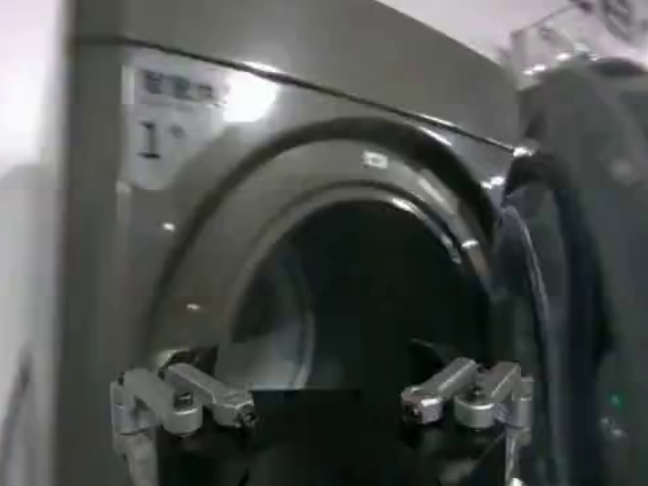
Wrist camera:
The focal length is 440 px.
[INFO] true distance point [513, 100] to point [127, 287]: 25.4 inches
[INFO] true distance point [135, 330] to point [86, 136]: 6.4 inches
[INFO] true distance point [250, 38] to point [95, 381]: 13.3 inches
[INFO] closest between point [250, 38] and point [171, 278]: point [171, 278]
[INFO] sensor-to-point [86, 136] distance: 13.7 inches
